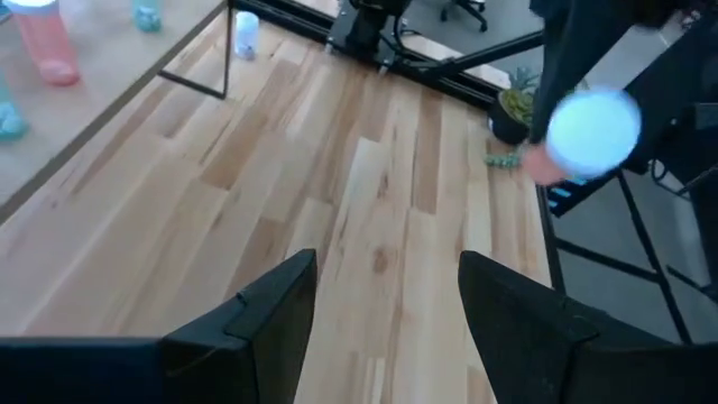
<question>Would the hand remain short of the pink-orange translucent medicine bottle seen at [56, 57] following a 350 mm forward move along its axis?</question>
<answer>No.</answer>
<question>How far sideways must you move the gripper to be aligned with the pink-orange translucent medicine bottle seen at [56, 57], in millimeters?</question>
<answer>Left: 223 mm.</answer>
